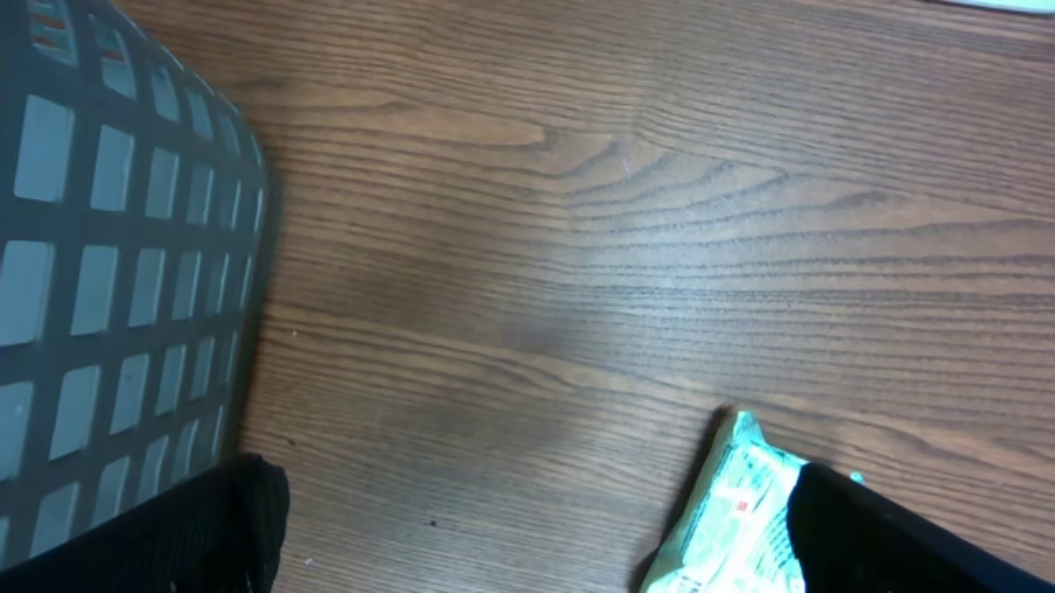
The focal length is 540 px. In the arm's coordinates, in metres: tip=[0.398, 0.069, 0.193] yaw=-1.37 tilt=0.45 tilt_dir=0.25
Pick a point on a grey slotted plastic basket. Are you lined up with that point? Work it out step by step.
Grey slotted plastic basket: at (140, 191)
Going straight down, the gripper lands at: (535, 358)
Gap right in the image ≈ -0.123 m
Gap up in the image ≈ 0.065 m
Image right, in the arm's axes = (cos(yaw), sin(yaw)) = (cos(-1.37), sin(-1.37)) = (0.199, -0.980)
Image up, in the arm's axes = (-sin(yaw), cos(yaw)) = (0.980, 0.199)
Move = gap right * image right + gap up * image up = -0.123 * (0.199, -0.980) + 0.065 * (0.980, 0.199) = (0.039, 0.133) m
Target = tip + move = (0.398, 0.069) + (0.039, 0.133) = (0.437, 0.202) m
Distance to move = sqrt(0.039^2 + 0.133^2) = 0.139 m
Lined up (within 0.02 m)? 0.139 >= 0.02, so no
